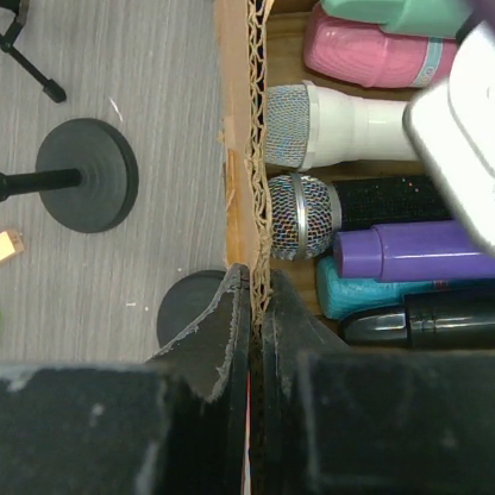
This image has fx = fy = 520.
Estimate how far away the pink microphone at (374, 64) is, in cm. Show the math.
Actual size ≈ 2.8 cm
Endpoints: (368, 86), (383, 33)
Apparent size = √((383 - 368)² + (86 - 33)²) = 55 px
Distance = focal length · actual size / apparent size = 520 · 2.8 / 55 = 26.5 cm
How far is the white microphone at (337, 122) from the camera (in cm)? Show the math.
Actual size ≈ 3.7 cm
Endpoints: (335, 90), (341, 160)
Apparent size = √((341 - 335)² + (160 - 90)²) = 70 px
Distance = focal length · actual size / apparent size = 520 · 3.7 / 70 = 27.5 cm
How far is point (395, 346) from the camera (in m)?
0.26
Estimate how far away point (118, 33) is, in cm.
46.7
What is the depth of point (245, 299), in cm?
11.5
